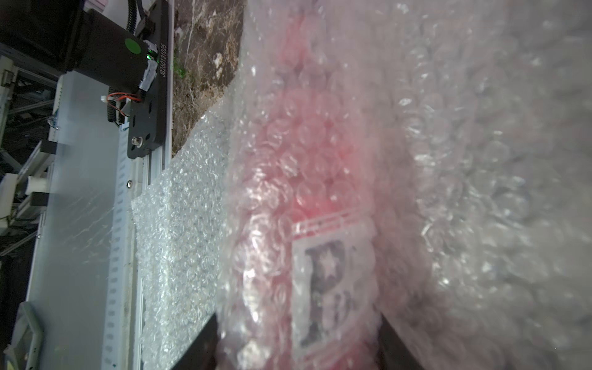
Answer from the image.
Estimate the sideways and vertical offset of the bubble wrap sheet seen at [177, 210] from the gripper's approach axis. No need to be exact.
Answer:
Move 0.11 m to the left and 0.02 m down.
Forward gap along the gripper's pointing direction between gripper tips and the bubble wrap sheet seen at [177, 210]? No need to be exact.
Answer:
Close to 0.10 m.
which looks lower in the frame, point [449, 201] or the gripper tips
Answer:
The gripper tips are lower in the frame.
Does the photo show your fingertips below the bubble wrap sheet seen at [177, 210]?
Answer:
Yes.
